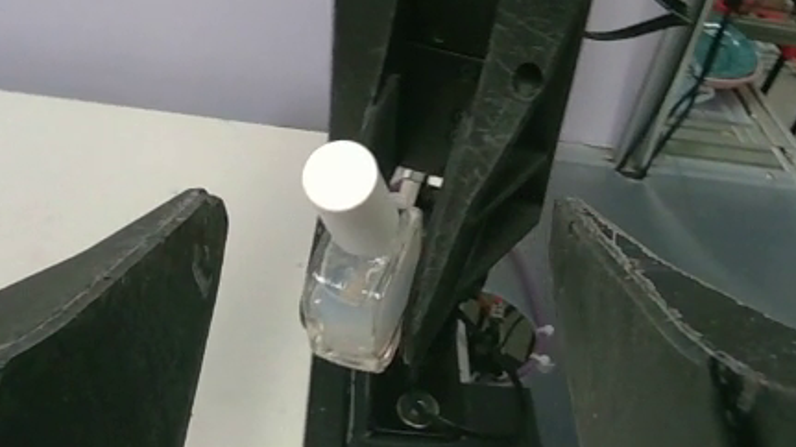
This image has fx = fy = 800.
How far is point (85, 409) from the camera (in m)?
0.089
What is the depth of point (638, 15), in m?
0.802
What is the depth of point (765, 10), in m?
1.359
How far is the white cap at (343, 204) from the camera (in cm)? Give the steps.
Real span ≈ 1.5 cm
Edge pixels: (320, 215), (386, 186)
Span in pixels = √((386 - 320)² + (215 - 186)²) = 72 px
Depth = focal length × real span / span in pixels = 800 × 1.5 / 72 = 16.7 cm
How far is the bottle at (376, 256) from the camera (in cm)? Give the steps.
Real span ≈ 2.6 cm
Edge pixels: (311, 256), (418, 256)
Span in pixels = 418 - 311 = 107 px
Depth = focal length × real span / span in pixels = 800 × 2.6 / 107 = 19.4 cm
